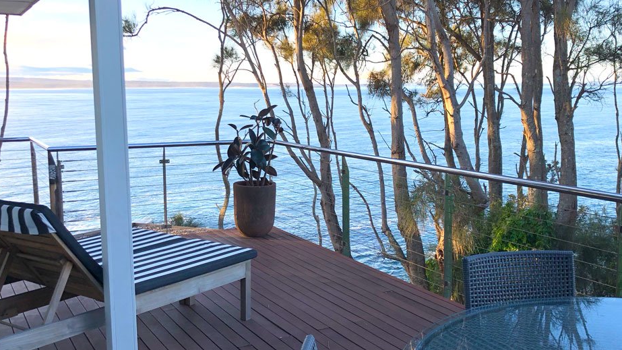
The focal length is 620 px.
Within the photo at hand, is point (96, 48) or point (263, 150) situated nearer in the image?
point (96, 48)

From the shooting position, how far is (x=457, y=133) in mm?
10090

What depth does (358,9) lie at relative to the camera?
11.2 meters

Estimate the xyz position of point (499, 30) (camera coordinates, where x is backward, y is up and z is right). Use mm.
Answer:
(-14099, 3374, 4377)

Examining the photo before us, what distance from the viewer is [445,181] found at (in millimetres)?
3694

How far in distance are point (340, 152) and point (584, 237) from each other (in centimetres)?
742

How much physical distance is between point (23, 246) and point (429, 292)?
2.31 meters

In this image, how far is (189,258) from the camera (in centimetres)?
329

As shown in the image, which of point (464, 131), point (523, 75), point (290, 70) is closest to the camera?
point (523, 75)

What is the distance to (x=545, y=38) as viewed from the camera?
1436cm

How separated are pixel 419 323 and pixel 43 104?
41126 millimetres

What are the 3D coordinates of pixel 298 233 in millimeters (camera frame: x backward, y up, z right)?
(-20639, -1951, -419)

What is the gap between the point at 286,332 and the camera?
10.7ft

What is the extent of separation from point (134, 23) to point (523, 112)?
7978 millimetres

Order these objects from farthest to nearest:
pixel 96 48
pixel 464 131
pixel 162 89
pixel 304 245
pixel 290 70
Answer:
pixel 162 89, pixel 464 131, pixel 290 70, pixel 304 245, pixel 96 48

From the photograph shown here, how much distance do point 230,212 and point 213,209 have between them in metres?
0.67

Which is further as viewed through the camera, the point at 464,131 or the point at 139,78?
the point at 464,131

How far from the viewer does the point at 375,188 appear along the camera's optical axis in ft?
66.6

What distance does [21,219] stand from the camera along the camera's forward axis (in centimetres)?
246

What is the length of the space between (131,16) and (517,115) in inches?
1916

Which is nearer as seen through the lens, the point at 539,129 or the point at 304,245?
the point at 304,245

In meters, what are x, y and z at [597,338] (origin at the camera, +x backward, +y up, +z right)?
(-1.67, -0.45, 0.79)

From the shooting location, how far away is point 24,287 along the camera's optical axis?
13.5ft
